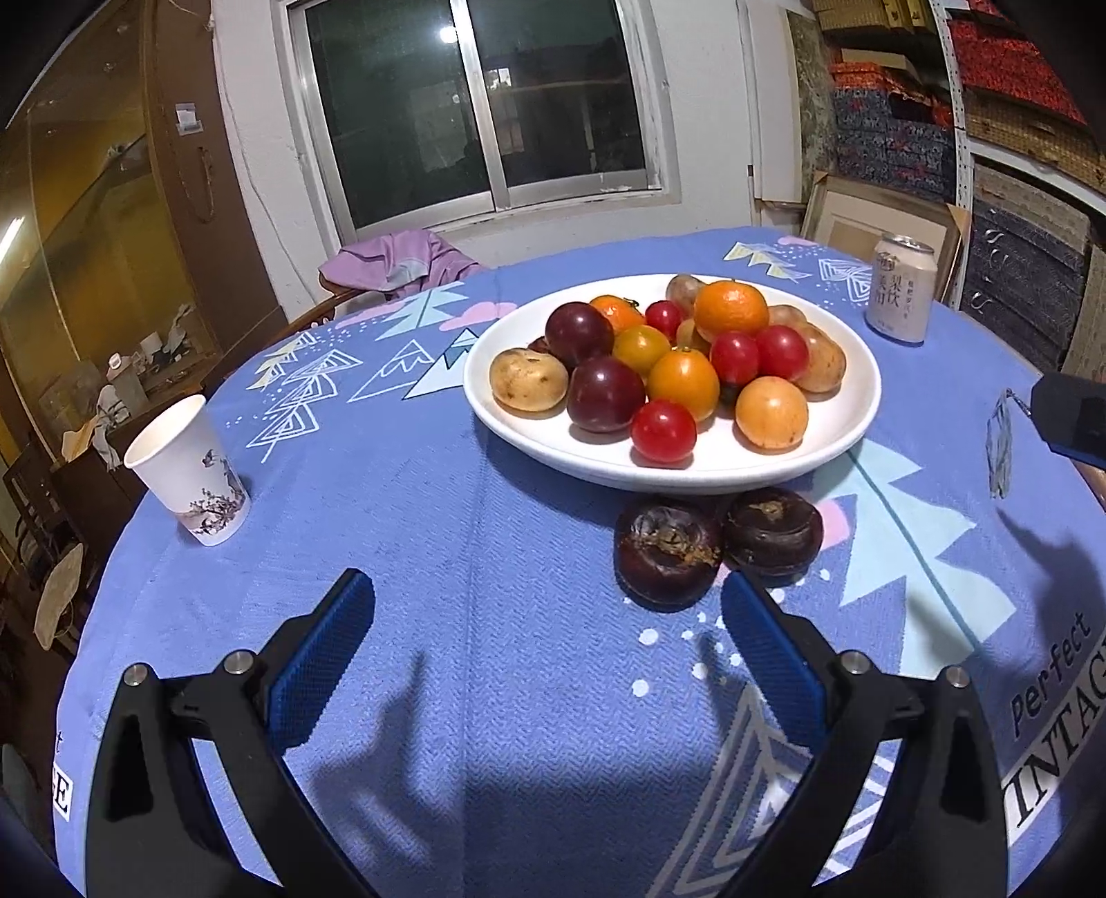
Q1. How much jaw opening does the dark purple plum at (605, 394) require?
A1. To fit around the dark purple plum at (605, 394), the fingers should spread 4 cm.

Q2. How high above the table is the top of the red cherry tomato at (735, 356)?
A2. Measured up from the table, the highest point of the red cherry tomato at (735, 356) is at 5 cm.

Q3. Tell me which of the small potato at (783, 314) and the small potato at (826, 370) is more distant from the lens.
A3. Comparing how far the small potato at (783, 314) and the small potato at (826, 370) are from the camera, the farther is the small potato at (783, 314).

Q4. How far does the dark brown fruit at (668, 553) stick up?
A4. The dark brown fruit at (668, 553) rises 2 cm from the table.

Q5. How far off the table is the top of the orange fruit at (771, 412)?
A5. Measured up from the table, the highest point of the orange fruit at (771, 412) is at 4 cm.

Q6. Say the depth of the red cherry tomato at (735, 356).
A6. From the viewpoint of this photo, the red cherry tomato at (735, 356) is 19 cm away.

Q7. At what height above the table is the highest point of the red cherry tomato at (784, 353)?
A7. The top of the red cherry tomato at (784, 353) is 5 cm above the table.

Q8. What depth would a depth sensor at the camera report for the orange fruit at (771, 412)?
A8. The orange fruit at (771, 412) is at a depth of 18 cm.

